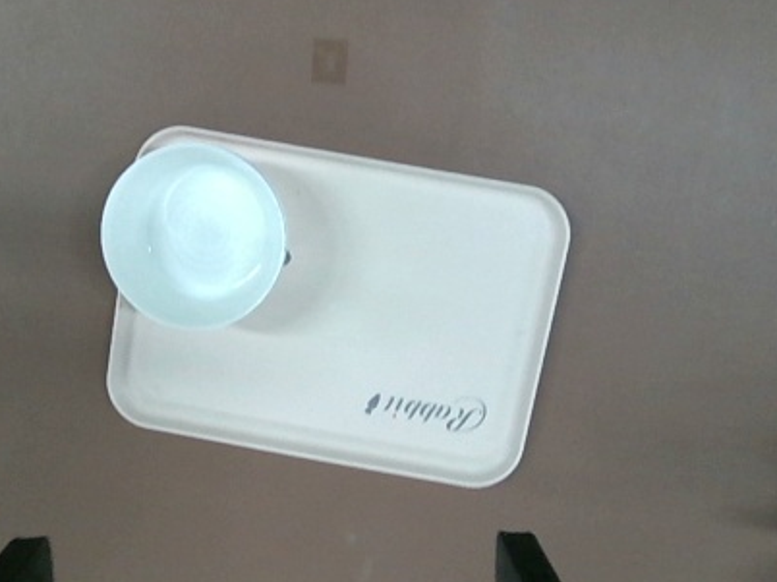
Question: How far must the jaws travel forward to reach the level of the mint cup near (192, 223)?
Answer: 0.360 m.

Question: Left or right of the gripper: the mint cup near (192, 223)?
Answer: Left.

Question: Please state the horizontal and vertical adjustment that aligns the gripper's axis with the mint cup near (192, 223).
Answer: Left by 0.082 m / up by 0.060 m.

